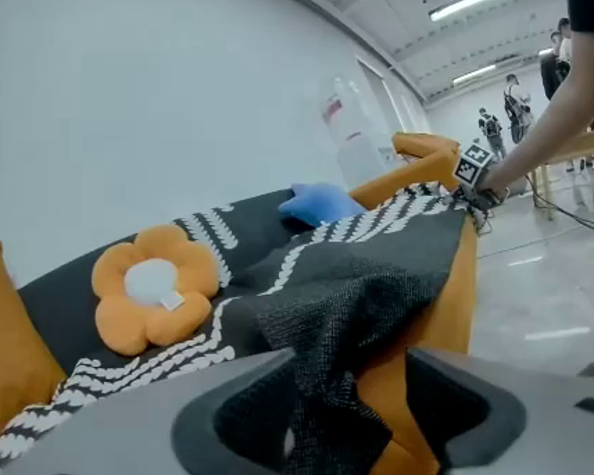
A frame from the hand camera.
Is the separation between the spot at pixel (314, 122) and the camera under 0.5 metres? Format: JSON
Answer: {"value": false}
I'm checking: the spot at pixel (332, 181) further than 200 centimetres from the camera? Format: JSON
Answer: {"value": false}
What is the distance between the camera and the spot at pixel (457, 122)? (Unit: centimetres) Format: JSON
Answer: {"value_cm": 342.3}
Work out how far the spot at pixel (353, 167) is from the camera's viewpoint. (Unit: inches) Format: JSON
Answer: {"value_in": 49.3}
